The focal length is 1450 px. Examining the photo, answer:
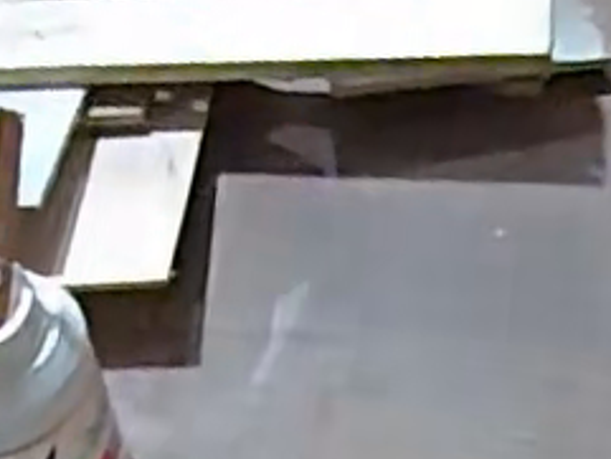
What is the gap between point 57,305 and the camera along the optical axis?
0.719 metres

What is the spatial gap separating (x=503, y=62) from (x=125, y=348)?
0.298 metres

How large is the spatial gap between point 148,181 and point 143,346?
108mm

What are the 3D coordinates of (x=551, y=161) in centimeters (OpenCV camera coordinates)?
(15.9, -4.4, 93.3)

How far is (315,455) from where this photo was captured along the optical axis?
806 mm

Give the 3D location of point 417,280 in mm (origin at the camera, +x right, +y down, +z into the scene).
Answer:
(68, 31, 878)

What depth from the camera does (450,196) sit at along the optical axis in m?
0.929

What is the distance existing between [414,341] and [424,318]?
17 mm

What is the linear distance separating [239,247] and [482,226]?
0.153 meters

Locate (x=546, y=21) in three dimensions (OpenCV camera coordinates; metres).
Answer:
(0.152, -0.131, 0.910)

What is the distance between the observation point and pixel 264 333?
0.868m

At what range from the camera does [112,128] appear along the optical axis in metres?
0.945

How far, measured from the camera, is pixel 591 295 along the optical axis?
0.857 metres

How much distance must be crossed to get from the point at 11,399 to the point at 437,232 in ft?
1.021

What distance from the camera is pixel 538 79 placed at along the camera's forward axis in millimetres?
906

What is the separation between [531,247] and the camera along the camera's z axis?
884mm

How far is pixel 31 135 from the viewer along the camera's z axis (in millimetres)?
892
